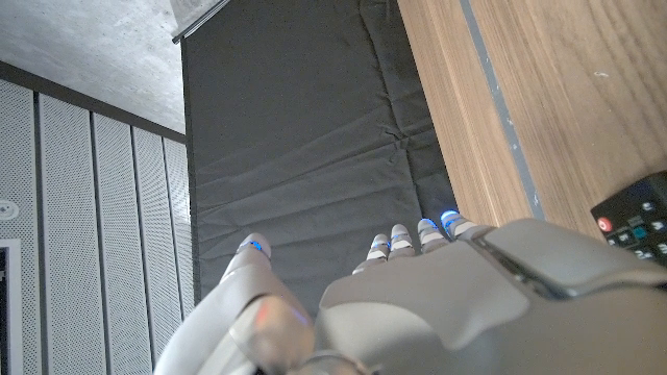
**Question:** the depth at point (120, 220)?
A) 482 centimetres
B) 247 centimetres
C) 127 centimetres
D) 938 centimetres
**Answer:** C

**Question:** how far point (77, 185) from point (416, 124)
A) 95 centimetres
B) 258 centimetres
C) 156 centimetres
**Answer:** C

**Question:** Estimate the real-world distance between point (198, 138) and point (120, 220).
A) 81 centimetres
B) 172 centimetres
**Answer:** A

